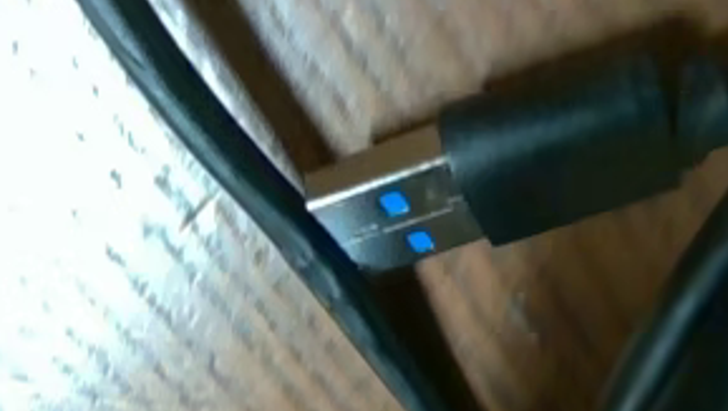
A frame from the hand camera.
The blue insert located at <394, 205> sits 74 millimetres from the camera.
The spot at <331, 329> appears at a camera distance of 85 millimetres.
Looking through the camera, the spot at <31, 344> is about 90 millimetres away.
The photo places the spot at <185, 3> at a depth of 76 millimetres.
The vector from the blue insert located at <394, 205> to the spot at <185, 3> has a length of 25 millimetres.
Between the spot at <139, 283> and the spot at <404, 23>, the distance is 37 millimetres.
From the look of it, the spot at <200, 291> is 85 millimetres from the camera.
